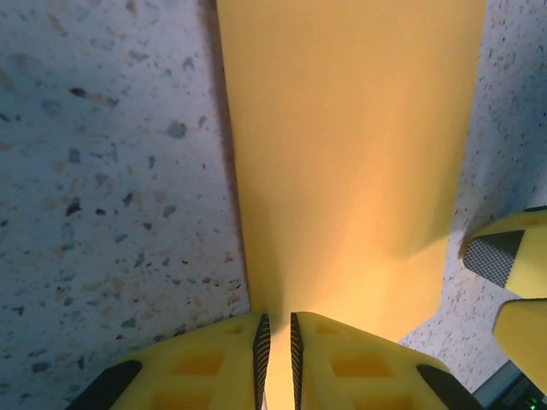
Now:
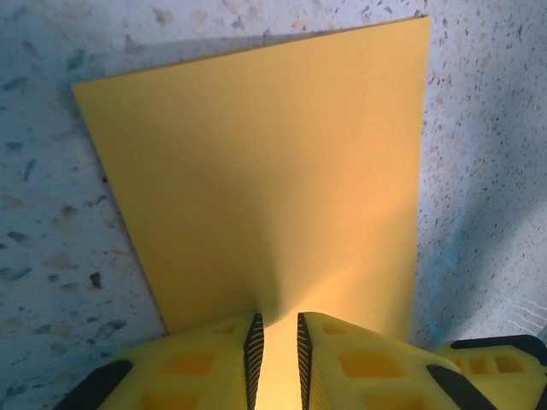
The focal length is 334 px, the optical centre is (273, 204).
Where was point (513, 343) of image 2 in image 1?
out of view
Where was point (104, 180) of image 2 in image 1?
moved
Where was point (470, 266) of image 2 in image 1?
[515, 154]
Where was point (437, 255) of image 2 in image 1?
[485, 107]
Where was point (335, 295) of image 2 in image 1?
[378, 71]
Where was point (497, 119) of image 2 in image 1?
out of view
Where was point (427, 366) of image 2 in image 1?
on the gripper
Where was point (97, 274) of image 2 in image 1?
moved
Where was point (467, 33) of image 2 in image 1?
out of view
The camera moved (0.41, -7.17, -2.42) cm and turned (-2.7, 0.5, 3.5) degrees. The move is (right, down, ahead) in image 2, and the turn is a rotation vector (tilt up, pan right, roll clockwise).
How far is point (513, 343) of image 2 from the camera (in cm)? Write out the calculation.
Same point in image 1: out of view, so can't triangulate
Depth ≈ 15.4 cm
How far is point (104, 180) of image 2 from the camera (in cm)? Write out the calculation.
Same point in image 1: it moved, so can't triangulate
Depth ≈ 5.9 cm
